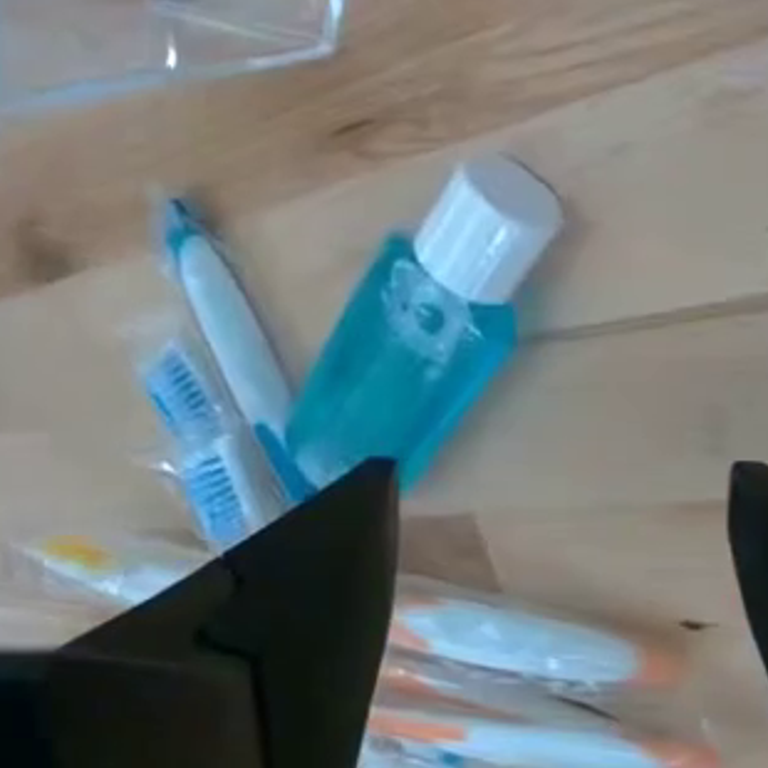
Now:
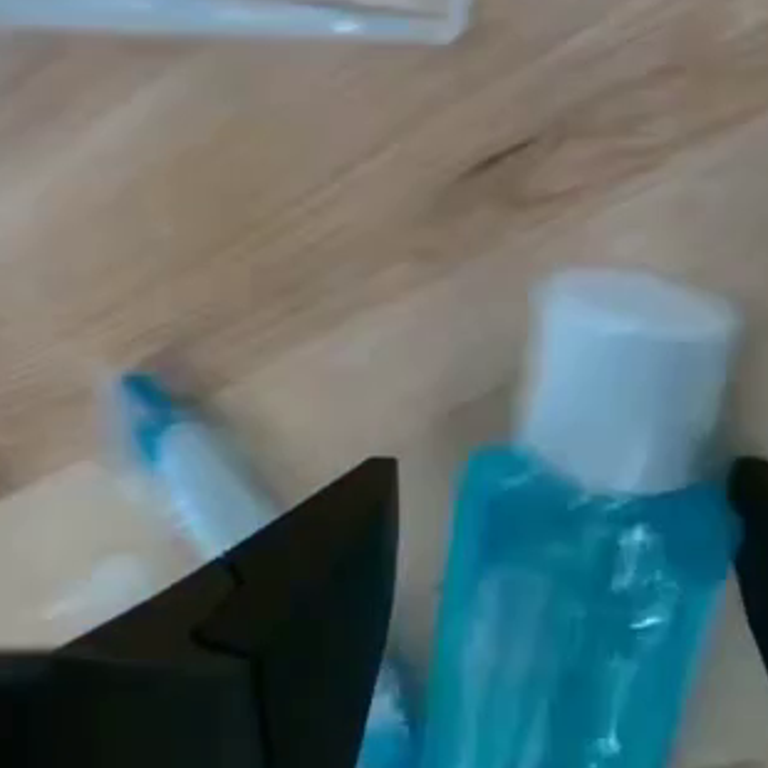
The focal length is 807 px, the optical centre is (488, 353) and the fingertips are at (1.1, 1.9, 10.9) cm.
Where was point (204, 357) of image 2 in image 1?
[214, 200]
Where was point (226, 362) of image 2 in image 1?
[226, 206]
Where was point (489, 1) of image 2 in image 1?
[347, 36]
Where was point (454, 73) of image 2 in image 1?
[329, 73]
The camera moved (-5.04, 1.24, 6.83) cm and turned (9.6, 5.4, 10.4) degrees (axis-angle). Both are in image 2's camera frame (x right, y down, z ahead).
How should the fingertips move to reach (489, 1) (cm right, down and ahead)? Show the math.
In image 1: (347, 36)
Lens distortion: small
Without the rotation = (347, 36) rotated by (-9.6, -5.4, -10.4) degrees = (234, 214)
Disparity in x = 234 - 489 = -255 px
Pixels from centre = 234 - 488 = -254 px
Depth = (focal length · move right - pixels from centre · move ahead) / disparity = (807 · (-5.04) - (-254) · 6.83) / (-255) = (-4067.28 - (-1734.82)) / (-255) = -2332.46 / (-255) = 9.1 cm
Right of the camera = (x - centre x) · depth / focal length = (489 - 488) · 9.1 / 807 = 0.0 cm
Down from the camera = (y - centre y) · depth / focal length = (1 - 353) · 9.1 / 807 = -4.0 cm
Offset = (right, down, depth) - fingertips = (0.0, -4.0, 9.1) - (1.1, 1.9, 10.9) = (-1.1, -5.9, -1.8) cm
Between the fingers? no
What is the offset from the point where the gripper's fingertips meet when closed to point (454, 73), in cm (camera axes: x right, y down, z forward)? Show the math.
In image 1: (329, 73)
Lens distortion: small
Without the rotation = (329, 73) rotated by (-9.6, -5.4, -10.4) degrees = (221, 251)
Disparity in x = 221 - 454 = -233 px
Pixels from centre = 221 - 488 = -267 px
Depth = (focal length · move right - pixels from centre · move ahead) / disparity = (807 · (-5.04) - (-267) · 6.83) / (-233) = (-4067.28 - (-1823.61)) / (-233) = -2243.67 / (-233) = 9.6 cm
Right of the camera = (x - centre x) · depth / focal length = (454 - 488) · 9.6 / 807 = -0.4 cm
Down from the camera = (y - centre y) · depth / focal length = (73 - 353) · 9.6 / 807 = -3.3 cm
Offset = (right, down, depth) - fingertips = (-0.4, -3.3, 9.6) - (1.1, 1.9, 10.9) = (-1.5, -5.2, -1.3) cm
Between the fingers? no
